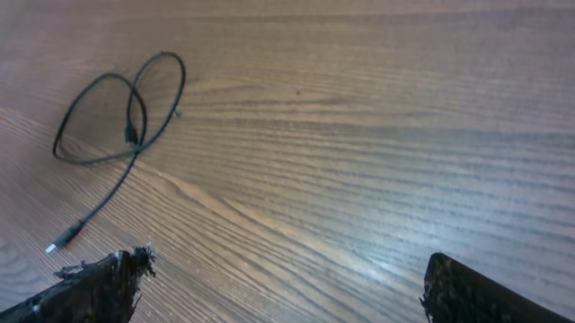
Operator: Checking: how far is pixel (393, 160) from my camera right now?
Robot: 22.3 cm
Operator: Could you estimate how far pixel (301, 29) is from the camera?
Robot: 31.1 cm
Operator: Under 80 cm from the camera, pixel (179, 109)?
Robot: yes
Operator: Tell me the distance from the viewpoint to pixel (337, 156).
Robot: 24.3 cm
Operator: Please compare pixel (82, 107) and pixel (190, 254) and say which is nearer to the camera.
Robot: pixel (190, 254)
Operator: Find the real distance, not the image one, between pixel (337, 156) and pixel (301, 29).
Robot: 15.6 cm
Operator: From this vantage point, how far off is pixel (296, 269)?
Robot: 22.3 cm
